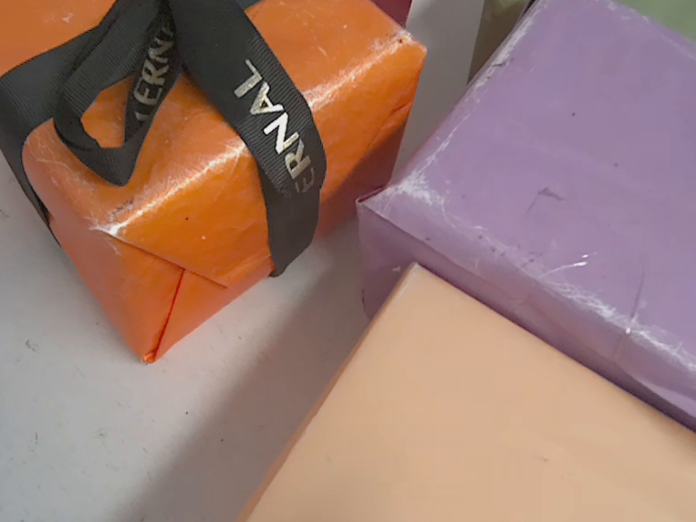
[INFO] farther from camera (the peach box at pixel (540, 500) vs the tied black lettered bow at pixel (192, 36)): tied black lettered bow
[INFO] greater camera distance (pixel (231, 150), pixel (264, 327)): pixel (264, 327)
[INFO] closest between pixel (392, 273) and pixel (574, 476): pixel (574, 476)
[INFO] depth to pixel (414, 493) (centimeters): 16.7
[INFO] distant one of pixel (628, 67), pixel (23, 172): pixel (628, 67)
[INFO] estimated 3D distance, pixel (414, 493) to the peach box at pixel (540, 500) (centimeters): 3.5
